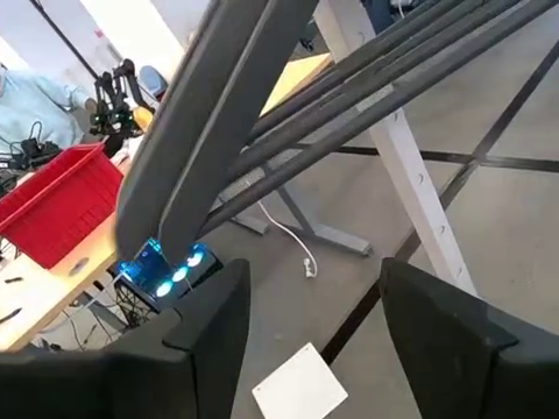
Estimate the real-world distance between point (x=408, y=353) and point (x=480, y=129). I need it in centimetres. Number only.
226.2
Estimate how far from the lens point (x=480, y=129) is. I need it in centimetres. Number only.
202.8
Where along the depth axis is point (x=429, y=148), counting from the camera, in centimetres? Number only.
214.7
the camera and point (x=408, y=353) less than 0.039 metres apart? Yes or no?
no
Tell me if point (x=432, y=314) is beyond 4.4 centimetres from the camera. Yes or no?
yes
